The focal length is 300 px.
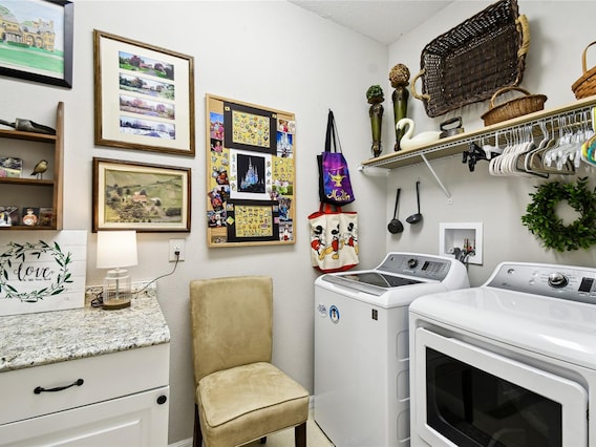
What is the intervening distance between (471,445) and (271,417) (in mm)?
775

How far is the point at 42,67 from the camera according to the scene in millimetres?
1404

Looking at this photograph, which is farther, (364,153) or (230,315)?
(364,153)

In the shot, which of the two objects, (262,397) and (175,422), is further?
(175,422)

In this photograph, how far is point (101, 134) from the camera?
4.90 feet

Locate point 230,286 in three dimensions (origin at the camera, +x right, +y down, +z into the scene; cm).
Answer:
(-37, 36, 171)

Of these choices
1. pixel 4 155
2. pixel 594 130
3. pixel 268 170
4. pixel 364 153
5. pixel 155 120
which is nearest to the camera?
pixel 594 130

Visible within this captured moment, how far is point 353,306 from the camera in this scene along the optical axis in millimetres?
1525

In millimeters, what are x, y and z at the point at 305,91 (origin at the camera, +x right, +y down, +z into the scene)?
(59, -899, 2068)

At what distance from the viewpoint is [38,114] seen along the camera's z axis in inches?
55.1

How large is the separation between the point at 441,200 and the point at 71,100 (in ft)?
6.95

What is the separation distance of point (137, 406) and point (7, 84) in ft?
4.71

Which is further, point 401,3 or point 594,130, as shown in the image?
point 401,3

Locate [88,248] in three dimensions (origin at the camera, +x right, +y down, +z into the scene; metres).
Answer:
(-0.99, 0.12, 1.49)

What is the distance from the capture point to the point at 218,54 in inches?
70.4

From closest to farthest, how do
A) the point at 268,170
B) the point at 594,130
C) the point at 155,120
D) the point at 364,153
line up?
the point at 594,130 → the point at 155,120 → the point at 268,170 → the point at 364,153

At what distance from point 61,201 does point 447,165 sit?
2.10 metres

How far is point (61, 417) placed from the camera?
3.00 ft

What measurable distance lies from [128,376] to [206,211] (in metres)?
0.93

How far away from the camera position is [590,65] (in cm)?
133

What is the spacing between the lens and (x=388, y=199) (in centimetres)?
239

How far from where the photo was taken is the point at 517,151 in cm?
129

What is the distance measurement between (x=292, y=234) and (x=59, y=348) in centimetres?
129
